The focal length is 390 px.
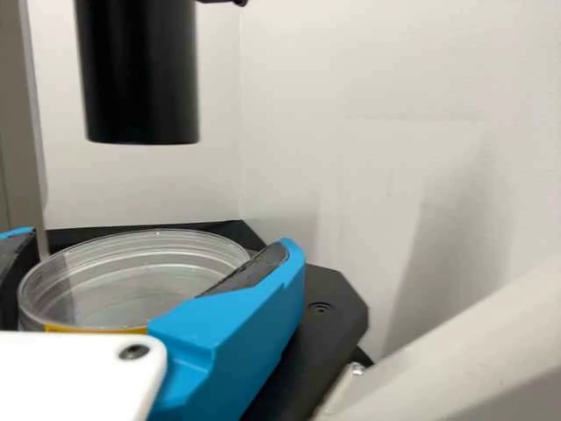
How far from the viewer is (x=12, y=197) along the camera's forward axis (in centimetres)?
26.8

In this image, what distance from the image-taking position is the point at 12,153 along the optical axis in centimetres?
26.4

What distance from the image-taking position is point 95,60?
158mm

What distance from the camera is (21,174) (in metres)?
0.27

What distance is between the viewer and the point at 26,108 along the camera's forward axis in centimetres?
26.7

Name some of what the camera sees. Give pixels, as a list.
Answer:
- dish [131,281]

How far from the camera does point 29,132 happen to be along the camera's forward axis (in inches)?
10.65
